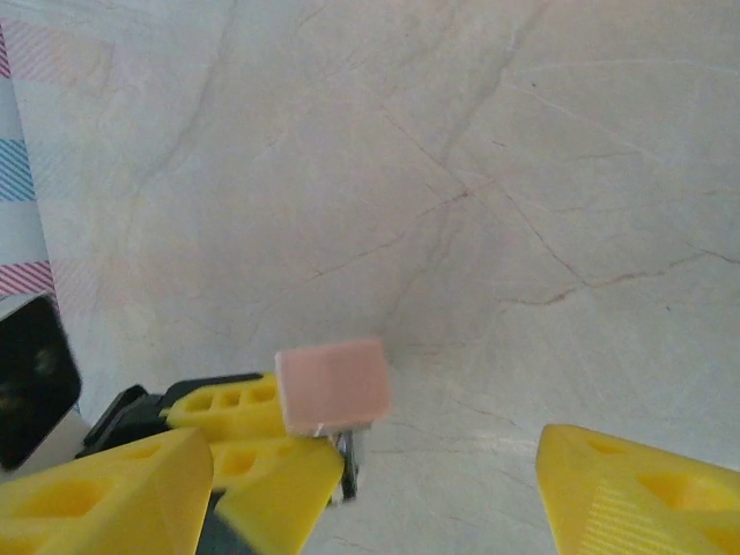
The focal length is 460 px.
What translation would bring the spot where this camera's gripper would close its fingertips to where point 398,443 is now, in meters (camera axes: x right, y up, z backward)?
(0.016, -0.048, -0.136)

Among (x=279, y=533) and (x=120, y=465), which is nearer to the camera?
(x=120, y=465)

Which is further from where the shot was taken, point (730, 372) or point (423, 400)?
point (423, 400)

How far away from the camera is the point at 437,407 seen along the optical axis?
20.9 cm

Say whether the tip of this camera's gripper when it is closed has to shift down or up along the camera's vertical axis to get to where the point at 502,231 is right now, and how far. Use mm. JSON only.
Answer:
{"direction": "up", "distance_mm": 53}

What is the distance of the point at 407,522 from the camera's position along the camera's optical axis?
23.3cm

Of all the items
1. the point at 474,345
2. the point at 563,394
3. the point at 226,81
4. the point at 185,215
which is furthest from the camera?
the point at 185,215

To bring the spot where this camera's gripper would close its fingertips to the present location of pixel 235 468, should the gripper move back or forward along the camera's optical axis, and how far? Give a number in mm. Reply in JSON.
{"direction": "forward", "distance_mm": 48}

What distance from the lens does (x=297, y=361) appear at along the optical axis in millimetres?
128

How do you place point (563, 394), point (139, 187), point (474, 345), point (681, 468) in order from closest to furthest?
1. point (681, 468)
2. point (563, 394)
3. point (474, 345)
4. point (139, 187)

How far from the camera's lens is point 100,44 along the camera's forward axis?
15.48 inches

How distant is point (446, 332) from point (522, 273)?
0.044 metres

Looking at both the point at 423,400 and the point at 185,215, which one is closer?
the point at 423,400

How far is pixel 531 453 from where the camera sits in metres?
0.181

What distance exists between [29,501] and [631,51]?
0.594ft

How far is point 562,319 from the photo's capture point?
0.165 meters

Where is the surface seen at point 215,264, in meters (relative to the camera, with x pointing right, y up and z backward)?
(-0.105, 0.010, -0.320)

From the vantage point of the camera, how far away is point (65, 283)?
573mm

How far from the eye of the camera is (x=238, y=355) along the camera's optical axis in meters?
0.319

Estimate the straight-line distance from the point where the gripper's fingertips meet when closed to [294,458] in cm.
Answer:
5.5

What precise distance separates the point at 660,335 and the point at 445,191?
0.093m

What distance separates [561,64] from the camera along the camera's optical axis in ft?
0.499

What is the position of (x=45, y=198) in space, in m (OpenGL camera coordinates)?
(-0.406, 0.103, -0.574)

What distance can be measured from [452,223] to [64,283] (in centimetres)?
57.4

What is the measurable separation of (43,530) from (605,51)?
17.9 cm

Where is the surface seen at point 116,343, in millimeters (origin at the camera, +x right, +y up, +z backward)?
(-264, -69, -479)
